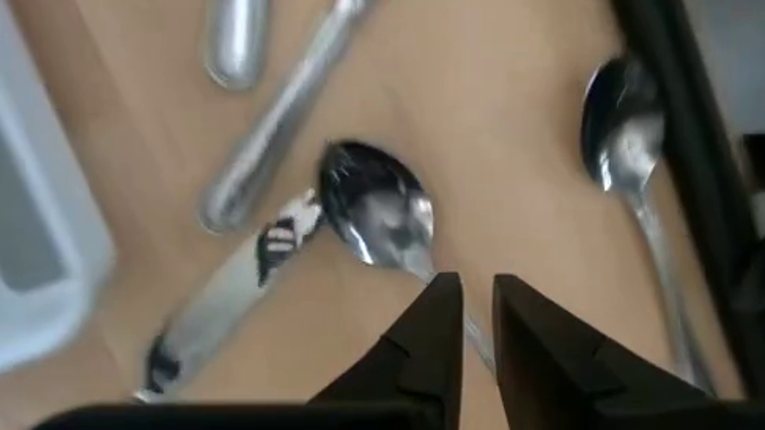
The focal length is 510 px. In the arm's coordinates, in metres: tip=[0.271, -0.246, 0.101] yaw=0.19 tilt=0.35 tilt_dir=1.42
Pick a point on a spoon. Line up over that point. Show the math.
Spoon: pixel (378, 222)
Where the gripper would land: (419, 254)
Error right in the image ~ -0.017 m
Error up in the image ~ 0.012 m
Image right, in the arm's axes = (cos(yaw), sin(yaw)) = (cos(0.19), sin(0.19)) = (0.982, 0.189)
Image up, in the arm's axes = (-sin(yaw), cos(yaw)) = (-0.189, 0.982)
Move = error right * image right + error up * image up = -0.017 * (0.982, 0.189) + 0.012 * (-0.189, 0.982) = (-0.019, 0.009) m
Target = tip + move = (0.271, -0.246) + (-0.019, 0.009) = (0.252, -0.237) m
Distance to move = sqrt((-0.019)**2 + 0.009**2) = 0.021 m
Lined up already (within 0.02 m)? 0.021 >= 0.02, so no
